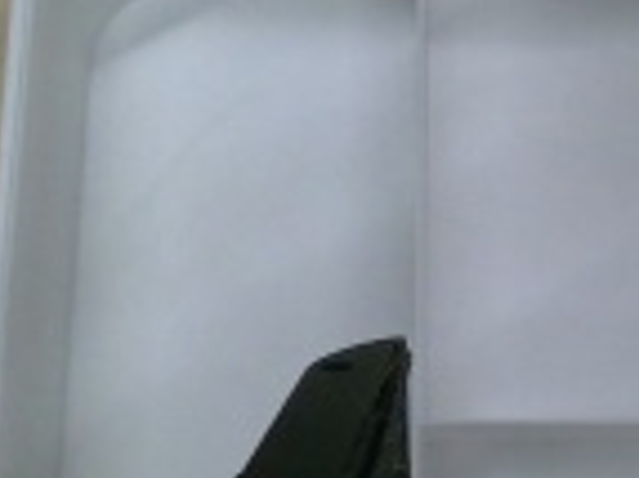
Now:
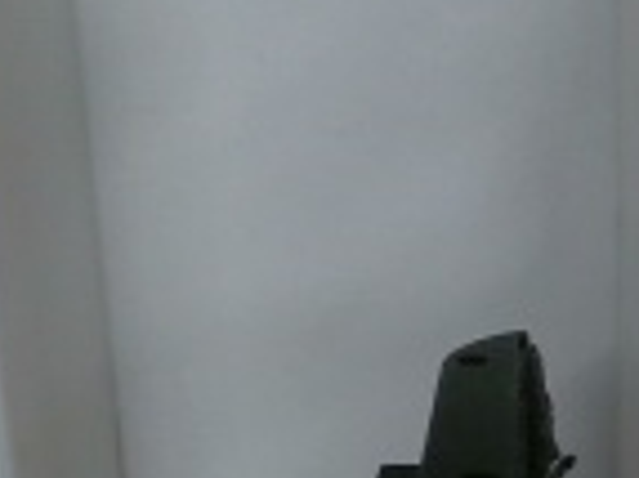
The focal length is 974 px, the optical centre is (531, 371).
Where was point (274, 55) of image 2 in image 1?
[198, 328]
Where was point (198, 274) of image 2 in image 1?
[128, 465]
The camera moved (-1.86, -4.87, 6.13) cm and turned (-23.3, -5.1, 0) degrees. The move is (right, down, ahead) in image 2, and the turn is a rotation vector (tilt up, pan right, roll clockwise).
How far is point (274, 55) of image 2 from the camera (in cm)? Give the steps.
Same point in image 1: (198, 328)
Lens distortion: small
Corrected for the turn = (198, 328) rotated by (23.3, 5.1, 0) degrees = (263, -93)
Disparity in y = -93 - 55 = -148 px
Pixels from centre = -93 - 371 = -464 px
Depth = (focal length · move down - pixels from centre · move ahead) / disparity = (974 · (-4.87) - (-464) · 6.13) / (-148) = (-4743.38 - (-2844.32)) / (-148) = -1899.06 / (-148) = 12.8 cm
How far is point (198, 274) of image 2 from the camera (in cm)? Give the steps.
Same point in image 1: (128, 465)
Lens distortion: small
Corrected for the turn = (128, 465) rotated by (23.3, 5.1, 0) degrees = (212, 62)
Disparity in y = 62 - 274 = -212 px
Pixels from centre = 62 - 371 = -309 px
Depth = (focal length · move down - pixels from centre · move ahead) / disparity = (974 · (-4.87) - (-309) · 6.13) / (-212) = (-4743.38 - (-1894.17)) / (-212) = -2849.21 / (-212) = 13.4 cm
